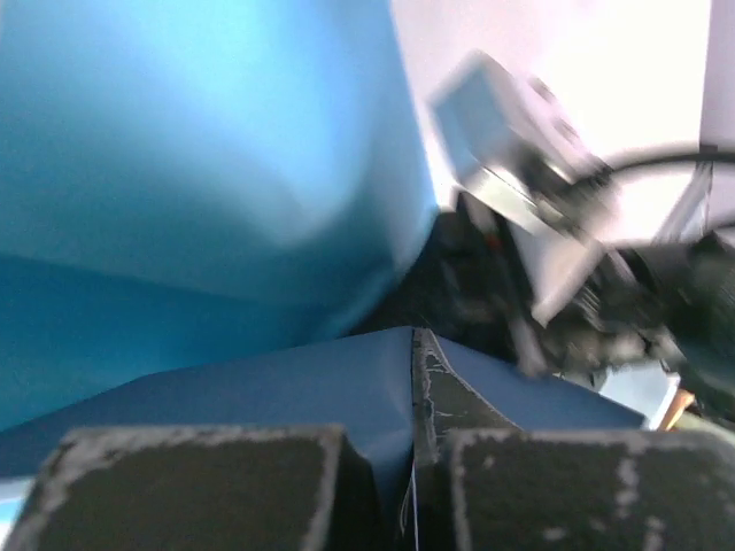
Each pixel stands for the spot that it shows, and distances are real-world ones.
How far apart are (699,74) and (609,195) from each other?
0.590 meters

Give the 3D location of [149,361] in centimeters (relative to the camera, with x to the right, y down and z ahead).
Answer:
(-8.6, 3.4, 20.4)

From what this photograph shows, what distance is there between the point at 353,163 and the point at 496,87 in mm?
117

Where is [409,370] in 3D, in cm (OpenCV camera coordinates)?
(0.9, 2.1, 10.8)

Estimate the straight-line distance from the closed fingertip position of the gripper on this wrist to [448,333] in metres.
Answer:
0.033

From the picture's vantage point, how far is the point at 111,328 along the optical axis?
191 mm

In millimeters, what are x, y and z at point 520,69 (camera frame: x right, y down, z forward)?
(102, -136, 317)

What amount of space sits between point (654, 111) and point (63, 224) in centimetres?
54.1

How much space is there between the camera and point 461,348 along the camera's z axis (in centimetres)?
17.8

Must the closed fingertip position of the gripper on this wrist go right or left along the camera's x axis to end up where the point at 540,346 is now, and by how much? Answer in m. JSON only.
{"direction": "right", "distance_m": 0.044}

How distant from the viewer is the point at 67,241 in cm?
17.4

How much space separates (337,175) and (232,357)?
9.7cm

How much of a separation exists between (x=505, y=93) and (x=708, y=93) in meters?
0.697

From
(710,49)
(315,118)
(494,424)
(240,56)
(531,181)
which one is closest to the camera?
(494,424)

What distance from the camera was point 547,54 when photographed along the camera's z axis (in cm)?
33.3

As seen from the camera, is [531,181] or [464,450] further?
[531,181]

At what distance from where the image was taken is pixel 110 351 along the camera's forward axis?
193mm

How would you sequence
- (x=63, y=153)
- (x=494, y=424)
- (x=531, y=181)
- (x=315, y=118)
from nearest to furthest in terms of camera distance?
(x=494, y=424) < (x=531, y=181) < (x=63, y=153) < (x=315, y=118)

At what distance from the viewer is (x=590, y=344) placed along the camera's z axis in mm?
189

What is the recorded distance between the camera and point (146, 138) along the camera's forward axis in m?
0.179

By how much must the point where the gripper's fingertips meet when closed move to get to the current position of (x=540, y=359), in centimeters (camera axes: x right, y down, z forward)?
(4.3, 0.9, 0.9)

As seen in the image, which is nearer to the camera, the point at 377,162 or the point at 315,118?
the point at 315,118

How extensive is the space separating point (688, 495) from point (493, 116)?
115mm

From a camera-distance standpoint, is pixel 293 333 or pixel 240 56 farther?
pixel 293 333

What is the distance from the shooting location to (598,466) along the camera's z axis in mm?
31

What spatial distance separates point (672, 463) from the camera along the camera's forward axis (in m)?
0.030

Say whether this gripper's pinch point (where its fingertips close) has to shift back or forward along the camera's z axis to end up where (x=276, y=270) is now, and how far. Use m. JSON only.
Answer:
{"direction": "forward", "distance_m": 0.082}
